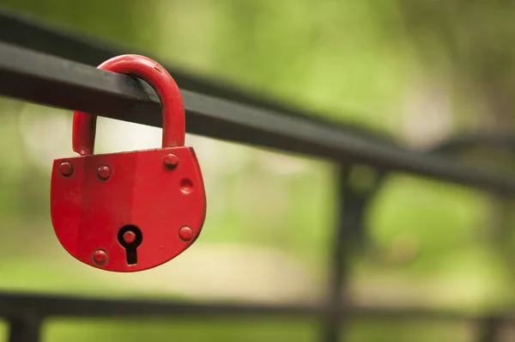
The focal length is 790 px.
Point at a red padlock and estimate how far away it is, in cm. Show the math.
Position in the image: (130, 187)
Endpoints: (109, 270), (159, 65)
Span in the image = sqrt((159 - 109)^2 + (270 - 65)^2) = 211 px
Actual span ≈ 8.6 cm
Depth = focal length * actual span / span in the image = 790 * 8.6 / 211 = 32.2 cm
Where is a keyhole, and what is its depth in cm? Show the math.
Position in the image: (130, 241)
Endpoints: (129, 225), (132, 264)
Span in the image = sqrt((132 - 129)^2 + (264 - 225)^2) = 39 px
Actual span ≈ 1.6 cm
Depth = focal length * actual span / span in the image = 790 * 1.6 / 39 = 32.4 cm
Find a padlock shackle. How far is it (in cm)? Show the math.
Position in the image: (160, 88)
Endpoints: (72, 130), (178, 87)
Span in the image = sqrt((178 - 72)^2 + (130 - 87)^2) = 114 px
Actual span ≈ 4.8 cm
Depth = focal length * actual span / span in the image = 790 * 4.8 / 114 = 33.3 cm
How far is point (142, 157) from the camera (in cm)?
32.3
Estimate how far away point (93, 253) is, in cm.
32.6
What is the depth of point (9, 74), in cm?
29.1
